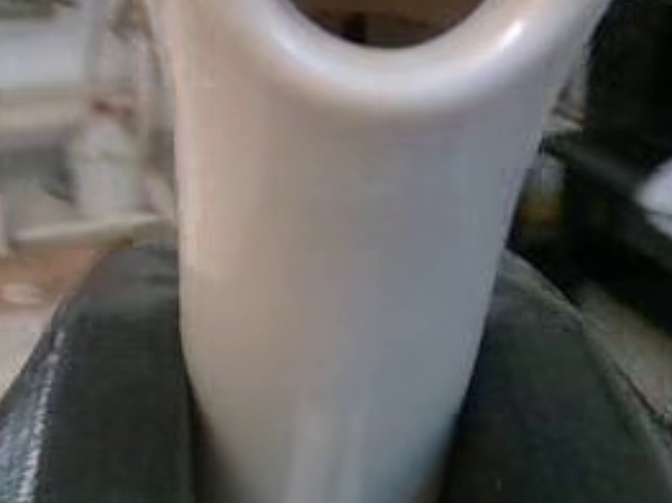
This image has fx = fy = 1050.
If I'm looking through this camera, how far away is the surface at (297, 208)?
6.1cm

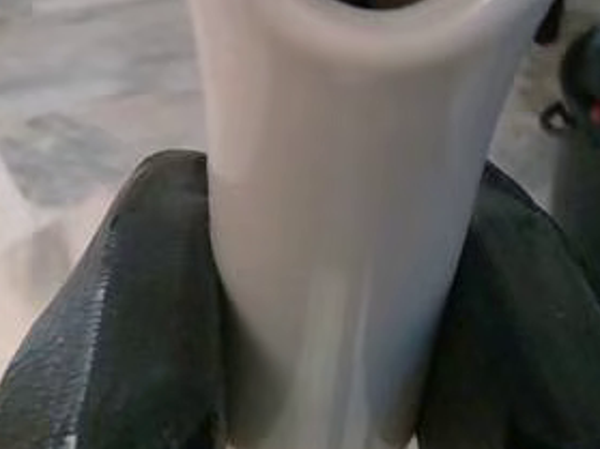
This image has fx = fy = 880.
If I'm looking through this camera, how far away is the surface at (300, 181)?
6.2cm

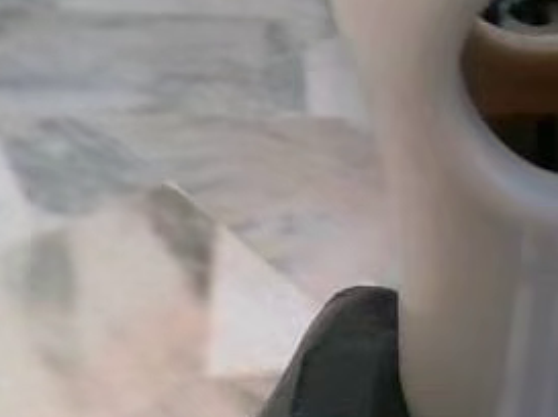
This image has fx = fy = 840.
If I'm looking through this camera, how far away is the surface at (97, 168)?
121.9cm

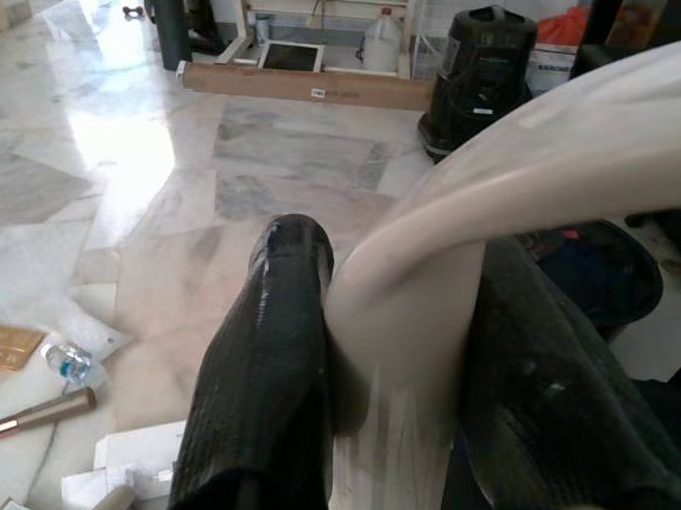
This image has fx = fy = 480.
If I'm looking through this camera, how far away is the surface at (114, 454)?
74.9cm

